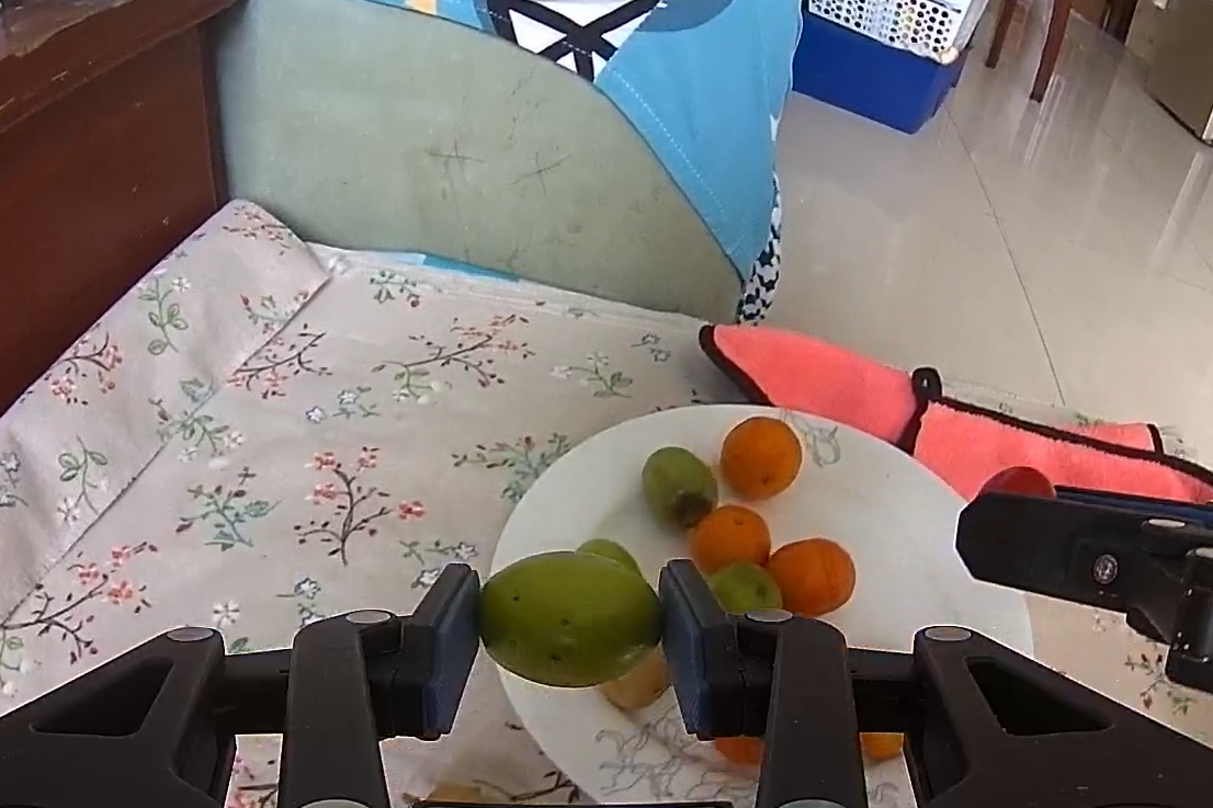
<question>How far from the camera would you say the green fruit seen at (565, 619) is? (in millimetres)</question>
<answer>The depth is 137 millimetres.</answer>
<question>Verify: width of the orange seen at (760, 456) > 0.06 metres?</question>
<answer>No.</answer>
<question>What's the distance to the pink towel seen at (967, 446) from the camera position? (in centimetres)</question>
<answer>Looks like 34.0 centimetres.</answer>
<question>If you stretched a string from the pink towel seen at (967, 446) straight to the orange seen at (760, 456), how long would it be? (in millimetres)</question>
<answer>107 millimetres</answer>
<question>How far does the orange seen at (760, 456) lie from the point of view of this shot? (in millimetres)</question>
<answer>I'd say 317 millimetres.</answer>
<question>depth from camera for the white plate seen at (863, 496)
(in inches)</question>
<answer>It's roughly 13.0 inches from the lens.</answer>
